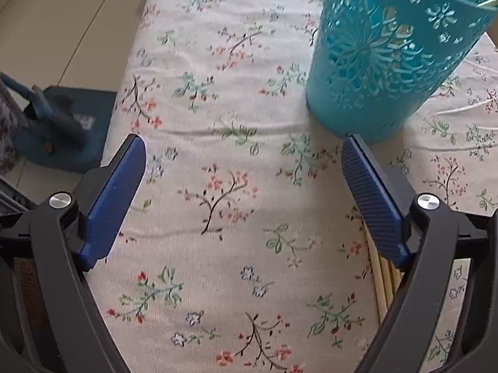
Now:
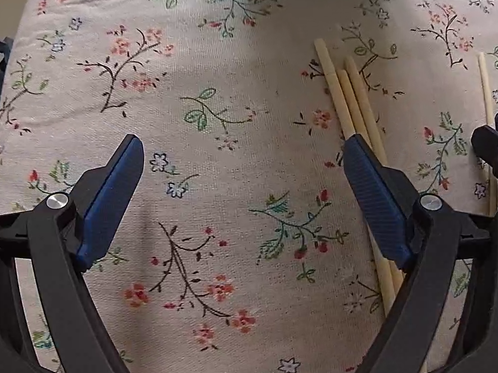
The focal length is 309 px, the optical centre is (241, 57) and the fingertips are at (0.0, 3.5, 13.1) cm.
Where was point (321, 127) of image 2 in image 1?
[355, 253]
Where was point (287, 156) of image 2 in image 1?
[332, 272]
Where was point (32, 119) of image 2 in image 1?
[136, 230]
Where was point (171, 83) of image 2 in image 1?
[257, 218]
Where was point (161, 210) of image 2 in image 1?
[248, 304]
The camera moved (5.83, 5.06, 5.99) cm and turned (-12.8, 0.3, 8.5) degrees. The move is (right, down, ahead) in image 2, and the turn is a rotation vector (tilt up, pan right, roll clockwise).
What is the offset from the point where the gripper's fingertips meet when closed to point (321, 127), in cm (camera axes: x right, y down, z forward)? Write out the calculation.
Match in image 1: (355, 253)
Lens distortion: too large to triangulate
Depth by eye: about 14.3 cm
Right of the camera: about 3.8 cm
Down from the camera: about 3.4 cm
From the fingertips = (right, down, depth) - fingertips = (3.8, 3.4, 14.3) - (0.0, 3.5, 13.1) = (3.8, -0.1, 1.2) cm
If I closed now, would that point be between the fingertips? maybe
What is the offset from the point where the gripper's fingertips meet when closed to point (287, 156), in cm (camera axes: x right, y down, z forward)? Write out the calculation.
Match in image 1: (332, 272)
Lens distortion: too large to triangulate
Depth by eye: about 13.5 cm
Right of the camera: about 2.1 cm
Down from the camera: about 4.5 cm
From the fingertips = (right, down, depth) - fingertips = (2.1, 4.5, 13.5) - (0.0, 3.5, 13.1) = (2.1, 1.0, 0.4) cm
If I closed now, would that point be between the fingertips? maybe
